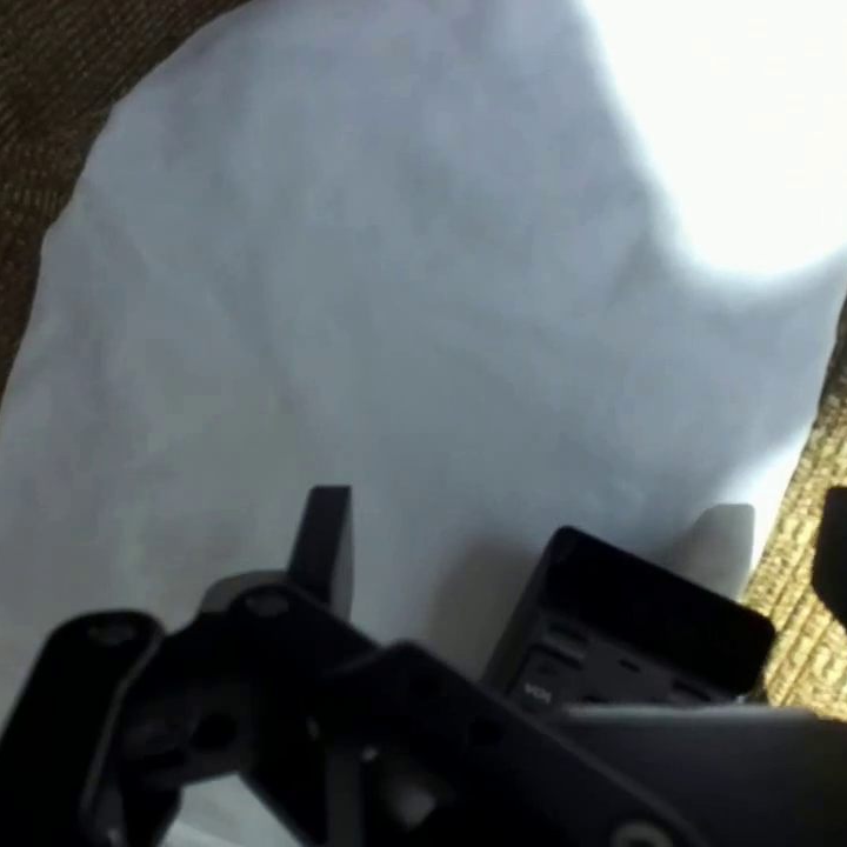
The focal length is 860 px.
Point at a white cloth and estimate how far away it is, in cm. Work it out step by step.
Location: (453, 239)
Edge pixels: (11, 378), (821, 378)
Span in pixels = 821 - 11 = 810 px
Actual span ~ 19.7 cm
Distance = focal length * actual span / span in pixels = 860 * 19.7 / 810 = 20.9 cm
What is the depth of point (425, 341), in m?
0.196
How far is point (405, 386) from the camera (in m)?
0.197
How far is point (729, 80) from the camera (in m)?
0.197
